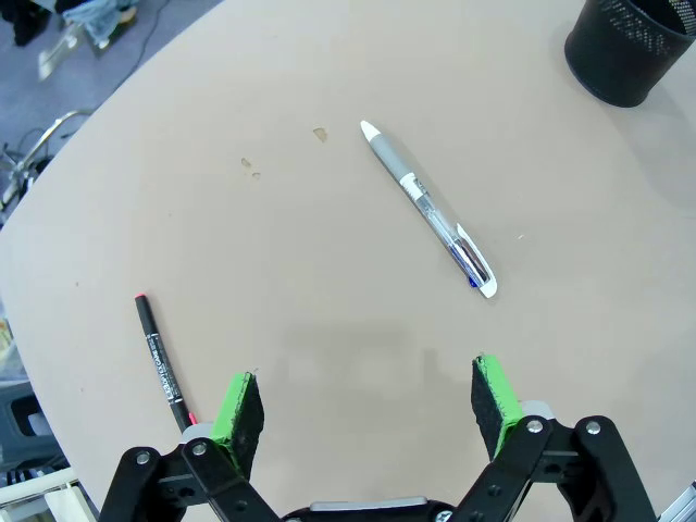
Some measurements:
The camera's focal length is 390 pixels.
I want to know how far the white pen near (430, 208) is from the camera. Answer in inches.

9.6 in

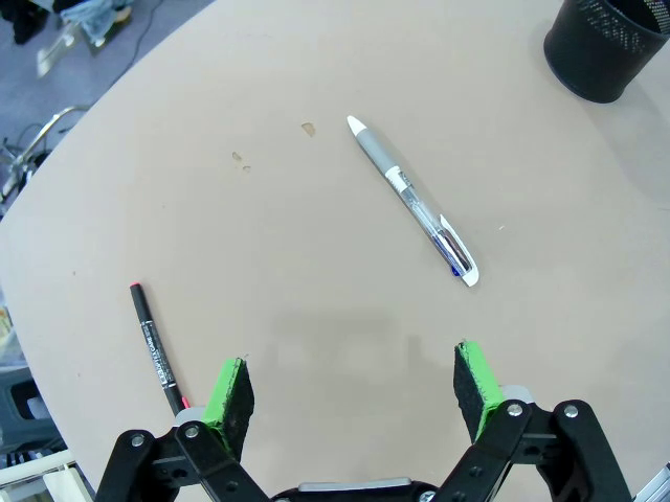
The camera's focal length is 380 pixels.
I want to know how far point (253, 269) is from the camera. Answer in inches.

10.3 in

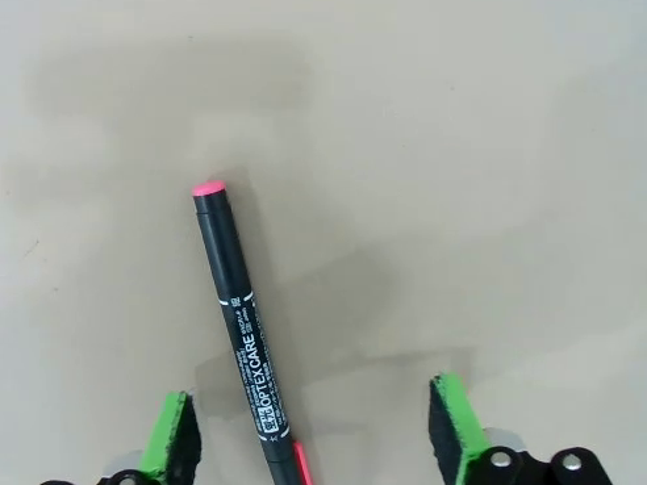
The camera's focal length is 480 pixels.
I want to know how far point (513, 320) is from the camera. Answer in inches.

6.0 in

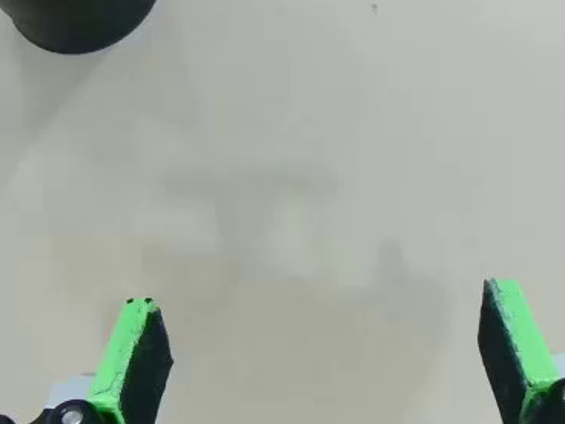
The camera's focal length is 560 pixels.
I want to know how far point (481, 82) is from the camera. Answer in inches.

10.5 in

